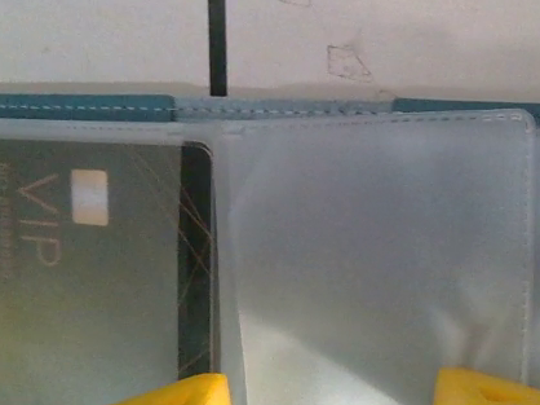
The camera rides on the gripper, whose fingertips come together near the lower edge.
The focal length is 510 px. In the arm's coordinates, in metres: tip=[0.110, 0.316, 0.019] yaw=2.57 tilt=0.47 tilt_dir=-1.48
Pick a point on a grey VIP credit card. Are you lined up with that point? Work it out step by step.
Grey VIP credit card: pixel (97, 313)
Spot straight below the gripper: (333, 398)
Gap right in the image ≈ -0.053 m
Gap up in the image ≈ 0.012 m
Image right, in the arm's axes = (cos(yaw), sin(yaw)) = (cos(2.57), sin(2.57)) = (-0.841, 0.541)
Image up, in the arm's axes = (-sin(yaw), cos(yaw)) = (-0.541, -0.841)
Move = gap right × image right + gap up × image up = -0.053 × (-0.841, 0.541) + 0.012 × (-0.541, -0.841) = (0.038, -0.039) m
New position = tip + move = (0.110, 0.316) + (0.038, -0.039) = (0.148, 0.277) m
Distance to move = √(0.038² + (-0.039)²) = 0.054 m
Lined up (within 0.02 m)? 0.054 ≥ 0.02, so no
